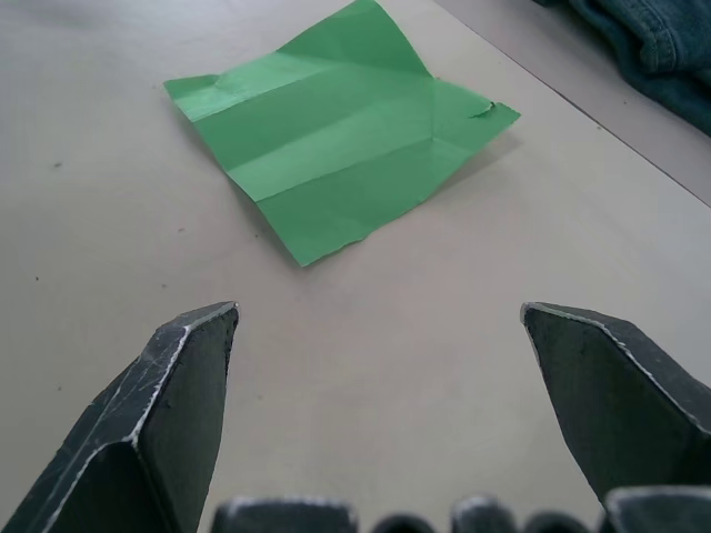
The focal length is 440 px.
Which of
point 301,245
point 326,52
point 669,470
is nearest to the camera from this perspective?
point 669,470

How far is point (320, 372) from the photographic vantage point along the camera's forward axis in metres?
0.173

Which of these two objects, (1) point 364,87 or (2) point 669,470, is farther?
(1) point 364,87

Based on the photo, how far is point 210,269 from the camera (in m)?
0.198

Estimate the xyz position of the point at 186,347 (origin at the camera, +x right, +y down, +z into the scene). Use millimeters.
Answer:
(-28, 14, 72)

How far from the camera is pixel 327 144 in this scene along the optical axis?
233 millimetres

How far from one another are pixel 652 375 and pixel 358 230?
0.151 meters

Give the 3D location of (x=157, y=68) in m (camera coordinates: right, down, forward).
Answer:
(-0.126, -0.123, 0.273)

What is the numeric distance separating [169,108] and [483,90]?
20.0 cm

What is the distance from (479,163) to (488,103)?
0.041 meters

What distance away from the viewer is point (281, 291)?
0.193m

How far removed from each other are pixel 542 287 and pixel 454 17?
0.247 meters

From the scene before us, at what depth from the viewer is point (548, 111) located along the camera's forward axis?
0.937 feet

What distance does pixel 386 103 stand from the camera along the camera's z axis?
0.841 feet

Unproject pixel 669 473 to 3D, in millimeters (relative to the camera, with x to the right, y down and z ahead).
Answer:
(44, 29, 60)

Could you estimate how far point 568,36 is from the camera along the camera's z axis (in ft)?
1.117

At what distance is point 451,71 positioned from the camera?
0.299m

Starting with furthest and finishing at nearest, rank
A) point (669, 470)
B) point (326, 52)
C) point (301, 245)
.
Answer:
point (326, 52) → point (301, 245) → point (669, 470)

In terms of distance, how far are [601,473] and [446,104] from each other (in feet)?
0.740

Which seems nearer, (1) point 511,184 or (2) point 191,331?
(2) point 191,331

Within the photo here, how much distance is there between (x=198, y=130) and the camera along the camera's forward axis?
0.755ft

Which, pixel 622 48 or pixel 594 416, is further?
pixel 622 48

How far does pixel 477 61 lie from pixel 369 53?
8.8 centimetres
